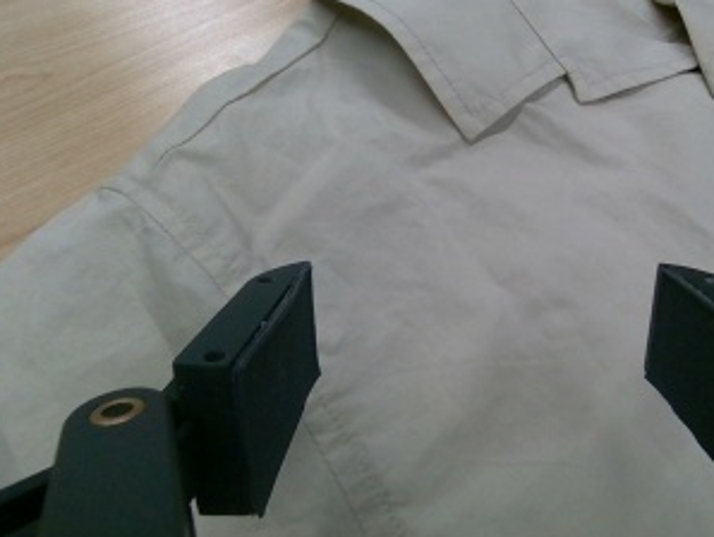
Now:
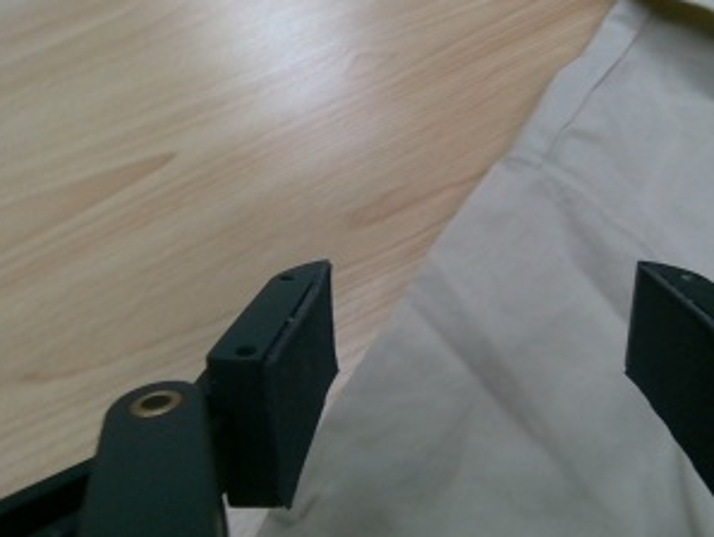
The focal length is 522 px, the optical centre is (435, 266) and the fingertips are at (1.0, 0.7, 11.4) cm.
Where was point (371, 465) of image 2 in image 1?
out of view
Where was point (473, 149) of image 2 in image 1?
[101, 176]
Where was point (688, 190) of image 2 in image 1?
[316, 209]
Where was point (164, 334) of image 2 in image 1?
out of view
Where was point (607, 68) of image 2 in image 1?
[262, 79]
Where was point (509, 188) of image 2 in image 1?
[84, 221]
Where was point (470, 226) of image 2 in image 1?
[19, 268]
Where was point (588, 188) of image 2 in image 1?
[176, 215]
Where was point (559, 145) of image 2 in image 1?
[160, 168]
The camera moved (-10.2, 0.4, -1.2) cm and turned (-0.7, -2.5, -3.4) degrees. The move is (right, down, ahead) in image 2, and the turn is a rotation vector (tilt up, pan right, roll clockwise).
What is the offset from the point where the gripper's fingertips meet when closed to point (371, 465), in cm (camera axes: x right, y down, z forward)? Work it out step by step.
Match in image 1: out of view, so can't triangulate
Estimated depth ≈ 11.9 cm
Right of the camera = (x - centre x) · depth / focal length = (371 - 435) · 11.9 / 522 = -1.5 cm
Down from the camera = (y - centre y) · depth / focal length = (465 - 266) · 11.9 / 522 = 4.5 cm
Offset = (right, down, depth) - fingertips = (-1.5, 4.5, 11.9) - (1.0, 0.7, 11.4) = (-2.5, 3.8, 0.5) cm
Between the fingers? no
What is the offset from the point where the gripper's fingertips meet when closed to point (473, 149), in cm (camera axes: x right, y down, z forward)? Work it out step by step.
Match in image 1: (101, 176)
Lens distortion: small
Corrected for the turn = (101, 176) rotated by (0.7, 2.5, 3.4) degrees = (137, 153)
Shift in x = 137 - 473 = -336 px
Pixels from centre = 137 - 435 = -298 px
Depth = (focal length · move right - pixels from centre · move ahead) / shift = (522 · (-10.2) - (-298) · (-1.2)) / (-336) = (-5324.4 - 357.6) / (-336) = -5682 / (-336) = 16.9 cm
Right of the camera = (x - centre x) · depth / focal length = (473 - 435) · 16.9 / 522 = 1.2 cm
Down from the camera = (y - centre y) · depth / focal length = (149 - 266) · 16.9 / 522 = -3.8 cm
Offset = (right, down, depth) - fingertips = (1.2, -3.8, 16.9) - (1.0, 0.7, 11.4) = (0.2, -4.5, 5.5) cm
Between the fingers? no
